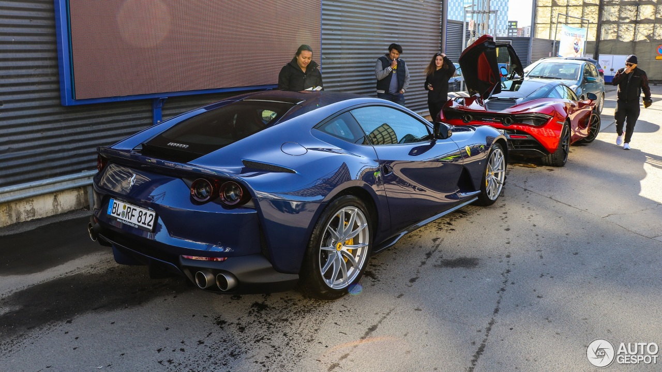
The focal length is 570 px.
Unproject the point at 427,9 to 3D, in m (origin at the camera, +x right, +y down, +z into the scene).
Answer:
(2.29, -4.20, 13.57)

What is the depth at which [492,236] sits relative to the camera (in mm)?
5504

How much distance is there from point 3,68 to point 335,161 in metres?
3.84

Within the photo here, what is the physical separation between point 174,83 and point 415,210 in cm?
397

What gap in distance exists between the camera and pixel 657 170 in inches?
350

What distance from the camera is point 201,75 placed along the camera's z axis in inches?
296

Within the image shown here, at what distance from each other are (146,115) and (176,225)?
166 inches

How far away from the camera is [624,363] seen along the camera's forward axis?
324 centimetres

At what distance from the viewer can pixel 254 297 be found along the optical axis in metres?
4.04

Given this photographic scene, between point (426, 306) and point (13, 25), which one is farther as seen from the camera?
point (13, 25)

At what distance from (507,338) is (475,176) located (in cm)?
256

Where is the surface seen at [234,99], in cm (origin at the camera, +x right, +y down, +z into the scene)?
(-80, -71, 472)

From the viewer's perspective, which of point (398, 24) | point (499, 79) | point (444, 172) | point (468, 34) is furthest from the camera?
point (468, 34)

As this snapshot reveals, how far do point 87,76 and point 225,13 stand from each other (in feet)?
7.65

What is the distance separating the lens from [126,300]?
3895 millimetres

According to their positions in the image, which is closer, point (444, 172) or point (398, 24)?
point (444, 172)

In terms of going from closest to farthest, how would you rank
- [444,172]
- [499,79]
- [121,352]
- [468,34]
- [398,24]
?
[121,352] → [444,172] → [499,79] → [398,24] → [468,34]

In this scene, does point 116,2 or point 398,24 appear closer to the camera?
point 116,2

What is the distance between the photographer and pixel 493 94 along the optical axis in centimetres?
902

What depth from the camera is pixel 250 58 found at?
8.32 m

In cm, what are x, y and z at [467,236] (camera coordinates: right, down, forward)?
(132, 49, 551)

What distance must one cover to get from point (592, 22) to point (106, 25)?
48.9 meters

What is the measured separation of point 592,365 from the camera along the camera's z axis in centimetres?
319
